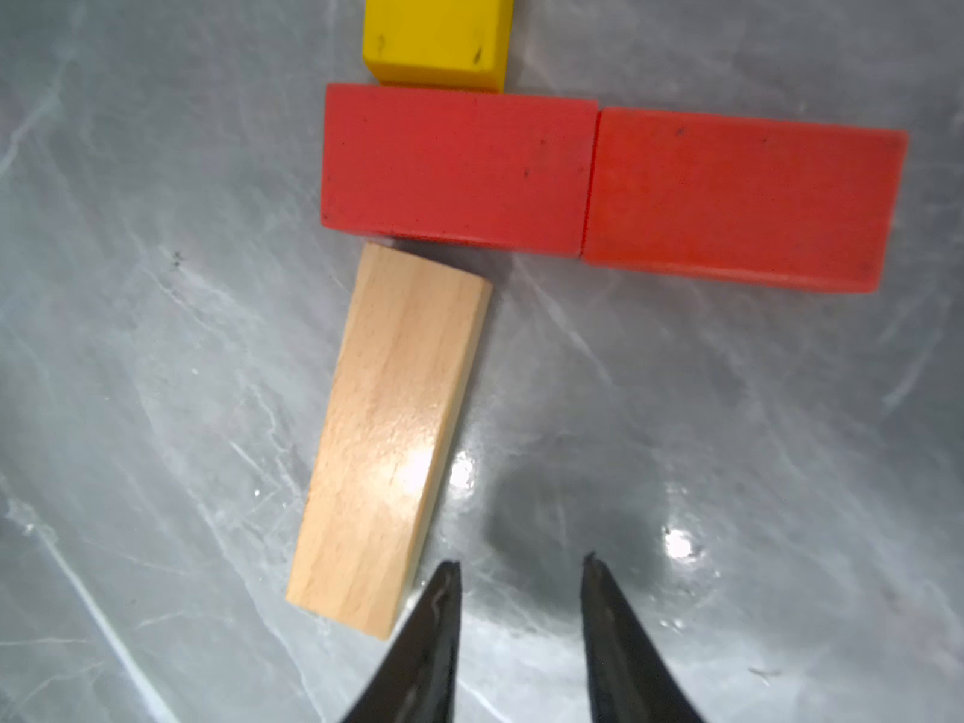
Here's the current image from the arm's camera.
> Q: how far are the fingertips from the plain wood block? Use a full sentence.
Distance from the claw tips to the plain wood block is estimated at 4.3 cm.
